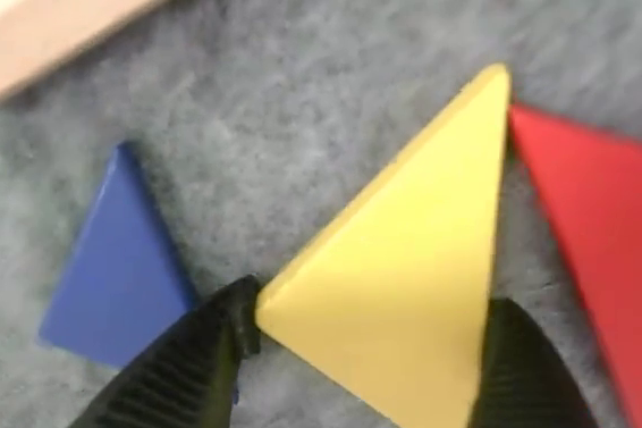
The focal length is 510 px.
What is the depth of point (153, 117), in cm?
10.6
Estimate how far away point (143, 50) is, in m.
0.10
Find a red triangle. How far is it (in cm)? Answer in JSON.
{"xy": [607, 229], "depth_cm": 10.5}
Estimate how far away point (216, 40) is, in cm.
9.9
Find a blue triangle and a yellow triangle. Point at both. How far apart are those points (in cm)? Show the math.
Blue triangle: pixel (115, 275), depth: about 11.4 cm
Yellow triangle: pixel (408, 299), depth: about 11.3 cm
Difference in the image plane: about 6.5 cm
Depth difference = 11.4 - 11.3 = 0.1 cm
Distance = sqrt(difference in the image plane^2 + depth difference^2) = sqrt(6.5^2 + 0.1^2) = 6.5 cm
